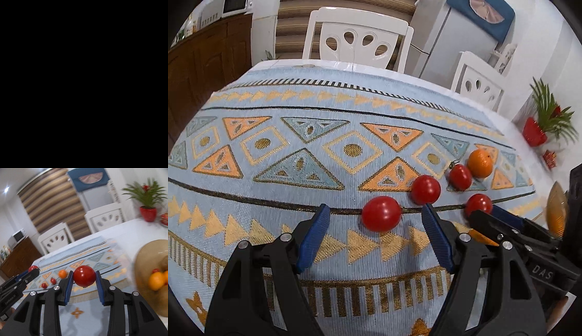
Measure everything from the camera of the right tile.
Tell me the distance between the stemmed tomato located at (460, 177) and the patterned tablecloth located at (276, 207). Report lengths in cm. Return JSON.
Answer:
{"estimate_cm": 18.6}
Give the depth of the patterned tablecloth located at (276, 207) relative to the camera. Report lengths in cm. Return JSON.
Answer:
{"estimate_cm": 10.9}
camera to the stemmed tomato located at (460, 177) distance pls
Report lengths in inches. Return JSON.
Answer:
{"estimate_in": 6.4}
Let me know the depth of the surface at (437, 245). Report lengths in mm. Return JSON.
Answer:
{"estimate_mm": 82}
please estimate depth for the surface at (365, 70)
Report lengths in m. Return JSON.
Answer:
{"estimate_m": 0.348}
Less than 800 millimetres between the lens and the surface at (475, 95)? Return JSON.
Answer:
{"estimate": true}
